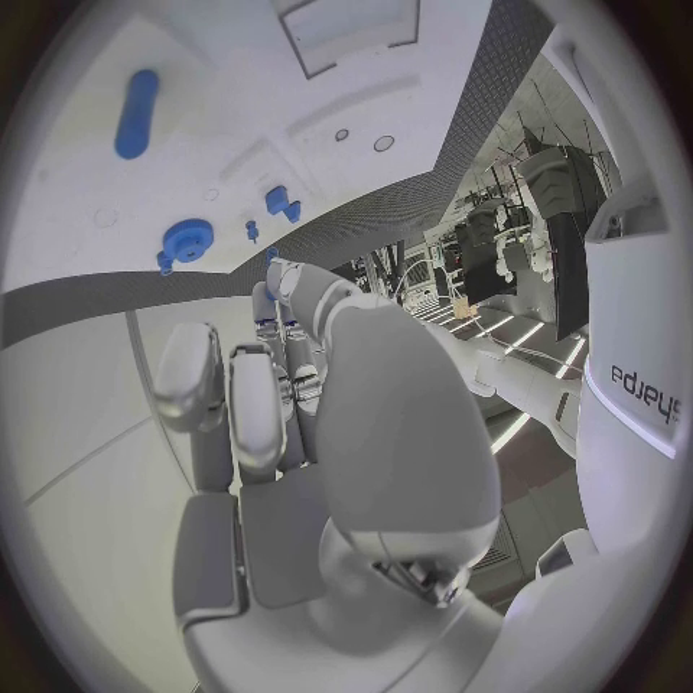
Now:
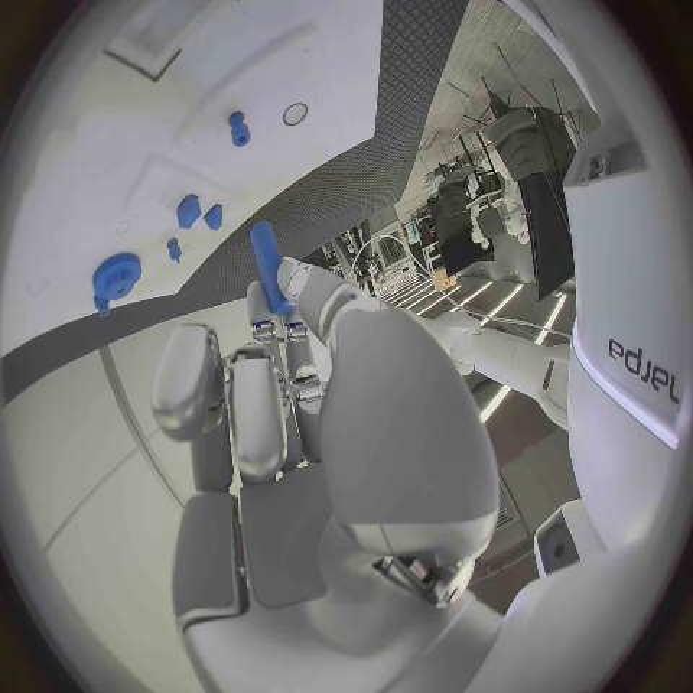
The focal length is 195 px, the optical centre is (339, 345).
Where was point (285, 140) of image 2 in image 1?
[367, 162]
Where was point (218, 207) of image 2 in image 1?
[298, 203]
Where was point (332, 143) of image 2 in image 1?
[400, 171]
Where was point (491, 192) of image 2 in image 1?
[519, 226]
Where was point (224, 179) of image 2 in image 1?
[311, 181]
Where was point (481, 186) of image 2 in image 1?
[509, 219]
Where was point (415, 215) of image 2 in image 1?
[441, 239]
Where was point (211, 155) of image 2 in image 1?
[311, 158]
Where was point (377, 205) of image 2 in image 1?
[416, 228]
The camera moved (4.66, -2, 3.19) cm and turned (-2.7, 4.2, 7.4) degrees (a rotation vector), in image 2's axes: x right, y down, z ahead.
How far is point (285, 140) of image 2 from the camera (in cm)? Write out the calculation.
Match in image 1: (367, 162)
Lens distortion: too large to triangulate
Estimated depth ~ 13.6 cm
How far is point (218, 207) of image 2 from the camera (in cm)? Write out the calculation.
Match in image 1: (298, 203)
Lens distortion: too large to triangulate
Estimated depth ~ 16.2 cm
